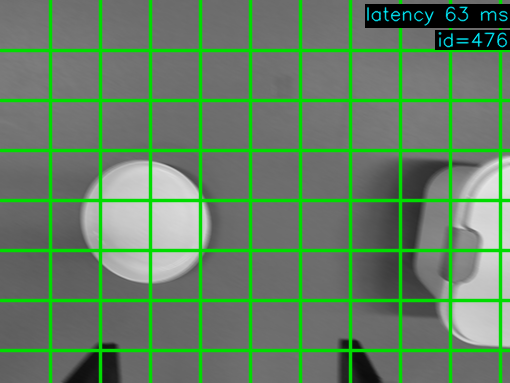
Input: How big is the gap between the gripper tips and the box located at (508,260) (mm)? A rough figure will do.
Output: 413 mm.
